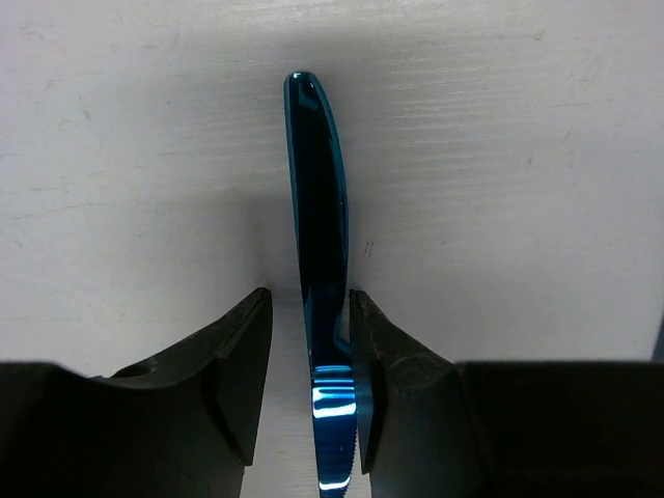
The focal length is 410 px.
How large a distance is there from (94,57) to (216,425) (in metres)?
0.104

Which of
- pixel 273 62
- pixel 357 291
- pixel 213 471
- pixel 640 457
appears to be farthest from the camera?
pixel 357 291

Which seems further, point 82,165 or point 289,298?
point 289,298

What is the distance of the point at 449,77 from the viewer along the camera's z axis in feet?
0.375

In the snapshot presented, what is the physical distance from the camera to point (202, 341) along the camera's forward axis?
0.094 m

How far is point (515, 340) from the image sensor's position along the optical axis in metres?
0.160

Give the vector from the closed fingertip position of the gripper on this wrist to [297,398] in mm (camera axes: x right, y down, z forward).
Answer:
(-6, 47, 28)

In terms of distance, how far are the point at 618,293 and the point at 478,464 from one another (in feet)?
0.484

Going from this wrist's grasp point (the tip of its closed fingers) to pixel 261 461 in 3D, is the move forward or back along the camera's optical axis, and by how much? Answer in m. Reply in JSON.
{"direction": "forward", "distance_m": 0.049}

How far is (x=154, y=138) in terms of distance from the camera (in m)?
0.124

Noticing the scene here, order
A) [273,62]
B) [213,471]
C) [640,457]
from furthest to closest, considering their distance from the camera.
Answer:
1. [273,62]
2. [213,471]
3. [640,457]

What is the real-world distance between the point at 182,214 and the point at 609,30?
0.444 ft

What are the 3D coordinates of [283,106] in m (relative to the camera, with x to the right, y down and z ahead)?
(-0.012, -0.043, 0.119)

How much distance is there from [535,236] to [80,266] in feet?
0.528

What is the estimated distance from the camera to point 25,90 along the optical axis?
0.118m

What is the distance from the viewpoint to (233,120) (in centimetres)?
12.1

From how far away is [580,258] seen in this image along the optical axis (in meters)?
0.141

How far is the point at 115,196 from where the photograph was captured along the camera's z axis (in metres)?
0.133

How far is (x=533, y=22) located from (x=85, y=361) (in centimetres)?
19.9

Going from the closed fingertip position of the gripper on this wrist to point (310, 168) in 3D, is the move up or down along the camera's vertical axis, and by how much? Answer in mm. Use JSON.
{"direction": "up", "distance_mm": 42}

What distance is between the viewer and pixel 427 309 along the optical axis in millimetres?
153

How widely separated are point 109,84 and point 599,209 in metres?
0.157

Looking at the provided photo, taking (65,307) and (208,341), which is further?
(65,307)

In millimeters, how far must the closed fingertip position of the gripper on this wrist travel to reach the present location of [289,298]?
8

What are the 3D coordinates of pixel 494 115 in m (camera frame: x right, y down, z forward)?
(0.050, -0.040, 0.119)

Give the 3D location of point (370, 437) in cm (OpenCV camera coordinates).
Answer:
(1.0, 4.0, 8.8)

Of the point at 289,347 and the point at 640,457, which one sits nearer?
the point at 640,457
